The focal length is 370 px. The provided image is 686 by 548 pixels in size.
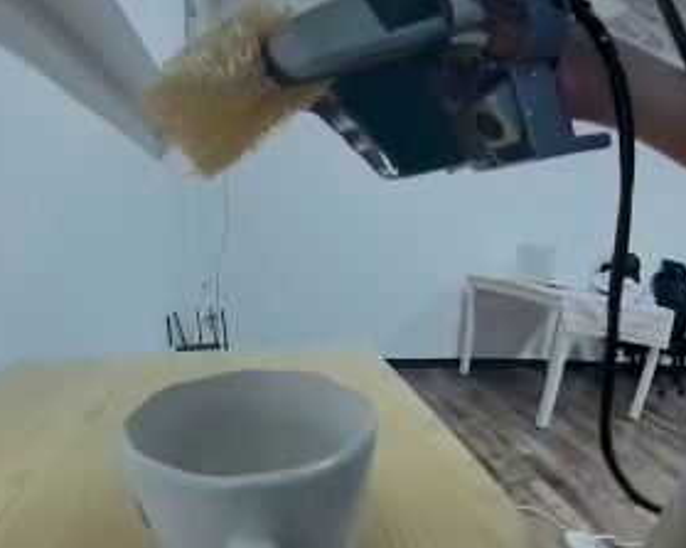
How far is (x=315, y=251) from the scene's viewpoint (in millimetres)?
2542

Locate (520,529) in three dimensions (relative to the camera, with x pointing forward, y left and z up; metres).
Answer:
(0.169, -0.107, -0.133)

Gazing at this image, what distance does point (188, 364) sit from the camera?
478mm

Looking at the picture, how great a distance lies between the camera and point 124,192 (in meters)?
1.214

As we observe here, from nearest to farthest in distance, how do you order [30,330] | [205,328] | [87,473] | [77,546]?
1. [77,546]
2. [87,473]
3. [30,330]
4. [205,328]

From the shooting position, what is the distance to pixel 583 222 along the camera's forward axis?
297.3 cm

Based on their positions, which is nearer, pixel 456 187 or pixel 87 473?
pixel 87 473

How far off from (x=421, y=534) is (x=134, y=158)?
157.6 centimetres

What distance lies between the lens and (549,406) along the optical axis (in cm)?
173.4

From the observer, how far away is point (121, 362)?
1.582ft

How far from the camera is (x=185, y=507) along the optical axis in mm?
87

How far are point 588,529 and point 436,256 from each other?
1985mm

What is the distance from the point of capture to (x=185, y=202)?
210.0 cm

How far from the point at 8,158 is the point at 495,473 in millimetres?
1785

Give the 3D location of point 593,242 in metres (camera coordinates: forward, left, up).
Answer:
(2.998, -2.066, 0.366)

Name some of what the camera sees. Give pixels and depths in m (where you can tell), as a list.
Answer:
- scrubber (220,84): 0.150 m
- cup (247,460)

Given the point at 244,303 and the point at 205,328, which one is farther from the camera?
the point at 244,303

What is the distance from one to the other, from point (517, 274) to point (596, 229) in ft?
2.889
